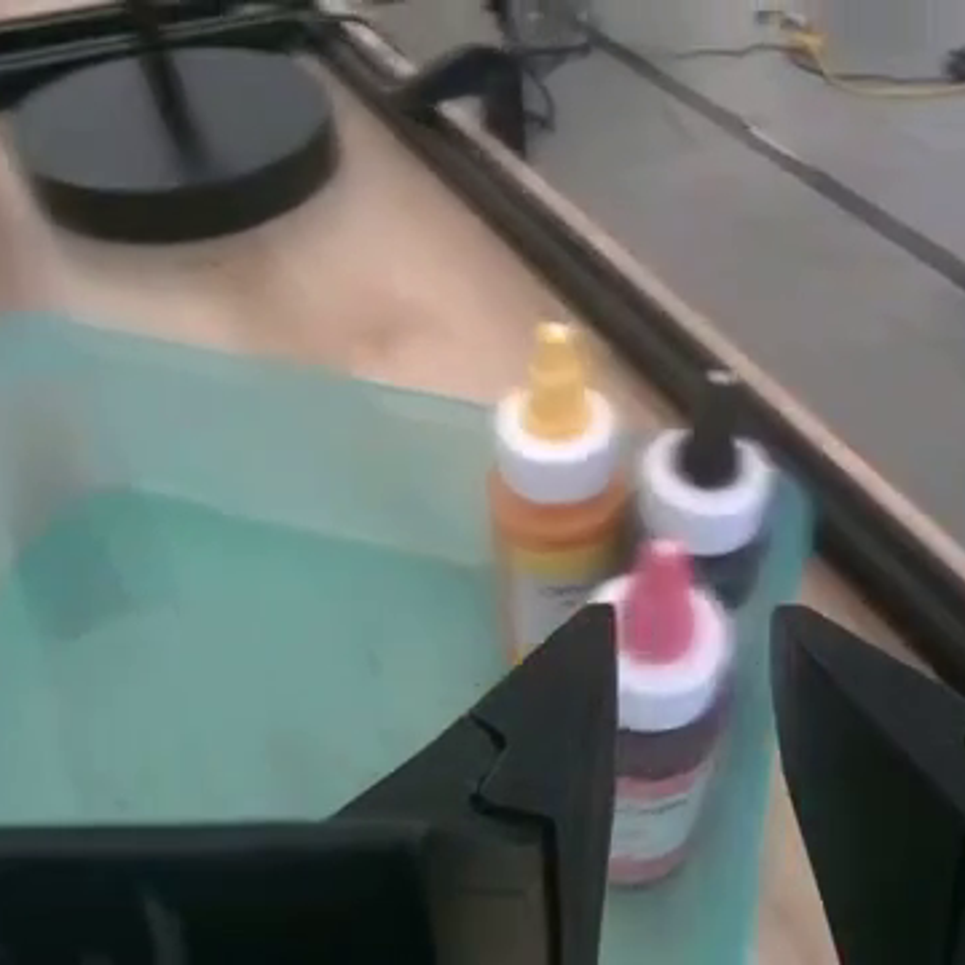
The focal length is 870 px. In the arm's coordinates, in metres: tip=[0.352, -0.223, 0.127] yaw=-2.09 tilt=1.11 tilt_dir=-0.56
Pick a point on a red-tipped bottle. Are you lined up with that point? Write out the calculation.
Red-tipped bottle: at (671, 617)
Going straight down, the gripper lands at: (609, 950)
Offset right in the image ≈ 0.002 m
Offset up in the image ≈ 0.024 m
Image right, in the arm's axes = (cos(yaw), sin(yaw)) = (cos(-2.09), sin(-2.09)) = (-0.496, -0.868)
Image up, in the arm's axes = (-sin(yaw), cos(yaw)) = (0.868, -0.496)
Move = offset right × image right + offset up × image up = 0.002 × (-0.496, -0.868) + 0.024 × (0.868, -0.496) = (0.020, -0.014) m
Goal = tip + move = (0.352, -0.223) + (0.020, -0.014) = (0.372, -0.237) m
Distance to move = √(0.020² + (-0.014)²) = 0.024 m
Lined up (within 0.02 m)? 0.024 ≥ 0.02, so no
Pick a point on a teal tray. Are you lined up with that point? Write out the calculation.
Teal tray: at (121, 580)
Going straight down, the gripper lands at: (609, 950)
Offset right in the image ≈ -0.156 m
Offset up in the image ≈ 0.104 m
Image right, in the arm's axes = (cos(yaw), sin(yaw)) = (cos(-2.09), sin(-2.09)) = (-0.496, -0.868)
Image up, in the arm's axes = (-sin(yaw), cos(yaw)) = (0.868, -0.496)
Move = offset right × image right + offset up × image up = -0.156 × (-0.496, -0.868) + 0.104 × (0.868, -0.496) = (0.168, 0.084) m
Goal = tip + move = (0.352, -0.223) + (0.168, 0.084) = (0.520, -0.139) m
Distance to move = √(0.168² + 0.084²) = 0.188 m
Lined up (within 0.02 m)? 0.188 ≥ 0.02, so no
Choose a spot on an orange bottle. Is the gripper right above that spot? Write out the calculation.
Orange bottle: at (558, 481)
Going straight down, the gripper lands at: (609, 950)
Offset right in the image ≈ -0.019 m
Offset up in the image ≈ 0.071 m
Image right, in the arm's axes = (cos(yaw), sin(yaw)) = (cos(-2.09), sin(-2.09)) = (-0.496, -0.868)
Image up, in the arm's axes = (-sin(yaw), cos(yaw)) = (0.868, -0.496)
Move = offset right × image right + offset up × image up = -0.019 × (-0.496, -0.868) + 0.071 × (0.868, -0.496) = (0.071, -0.019) m
Goal = tip + move = (0.352, -0.223) + (0.071, -0.019) = (0.423, -0.242) m
Distance to move = √(0.071² + (-0.019)²) = 0.073 m
Lined up (within 0.02 m)? 0.073 ≥ 0.02, so no
